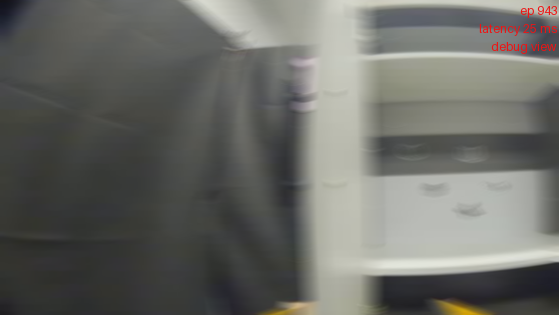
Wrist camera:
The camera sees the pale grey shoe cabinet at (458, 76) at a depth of 47.3 cm.
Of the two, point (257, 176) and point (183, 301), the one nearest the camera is point (183, 301).
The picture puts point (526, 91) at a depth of 44.2 cm.
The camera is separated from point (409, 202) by 63.2 cm.
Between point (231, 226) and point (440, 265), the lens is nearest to point (440, 265).
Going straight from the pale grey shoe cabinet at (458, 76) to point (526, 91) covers 22.0 cm.
